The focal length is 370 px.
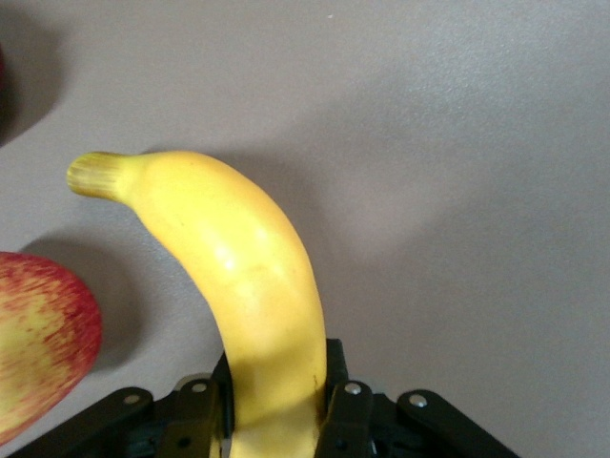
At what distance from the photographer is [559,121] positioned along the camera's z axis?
162 millimetres

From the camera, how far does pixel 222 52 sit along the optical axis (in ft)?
0.529

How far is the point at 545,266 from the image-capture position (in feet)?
0.552

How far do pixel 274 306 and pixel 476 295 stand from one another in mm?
102

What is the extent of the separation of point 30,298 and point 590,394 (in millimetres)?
242

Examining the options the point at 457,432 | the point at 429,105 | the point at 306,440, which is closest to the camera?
the point at 457,432

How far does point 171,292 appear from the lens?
0.565ft

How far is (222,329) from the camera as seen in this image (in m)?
0.126

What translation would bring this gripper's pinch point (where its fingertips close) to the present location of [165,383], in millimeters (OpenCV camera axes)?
(-58, 10, 13)

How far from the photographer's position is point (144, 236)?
0.170 metres

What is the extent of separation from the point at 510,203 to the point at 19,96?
22.5cm

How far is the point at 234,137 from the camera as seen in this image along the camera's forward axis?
0.541ft

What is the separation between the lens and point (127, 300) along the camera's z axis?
0.567 feet

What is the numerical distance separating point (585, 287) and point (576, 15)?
0.120 meters

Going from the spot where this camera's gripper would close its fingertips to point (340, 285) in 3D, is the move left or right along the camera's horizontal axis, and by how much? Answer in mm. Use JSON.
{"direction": "right", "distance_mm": 25}

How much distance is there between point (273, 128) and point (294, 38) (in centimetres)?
4.0

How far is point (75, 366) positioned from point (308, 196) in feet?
0.381

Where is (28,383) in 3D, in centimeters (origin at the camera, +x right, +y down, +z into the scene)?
(-9.3, 5.0, 12.2)

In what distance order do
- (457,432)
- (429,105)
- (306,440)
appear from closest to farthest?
1. (457,432)
2. (306,440)
3. (429,105)

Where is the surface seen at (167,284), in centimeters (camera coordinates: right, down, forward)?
(-6.6, 2.4, 17.2)

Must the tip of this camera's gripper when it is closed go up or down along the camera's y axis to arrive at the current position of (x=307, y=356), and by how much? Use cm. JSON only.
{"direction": "up", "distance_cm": 2.1}

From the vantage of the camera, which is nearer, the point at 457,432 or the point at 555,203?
the point at 457,432

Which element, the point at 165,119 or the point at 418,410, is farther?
the point at 165,119

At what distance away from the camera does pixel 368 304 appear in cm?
17.1

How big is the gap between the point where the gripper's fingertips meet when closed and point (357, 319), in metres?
0.041

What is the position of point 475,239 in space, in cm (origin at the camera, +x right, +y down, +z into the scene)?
(7.6, 0.3, 16.8)
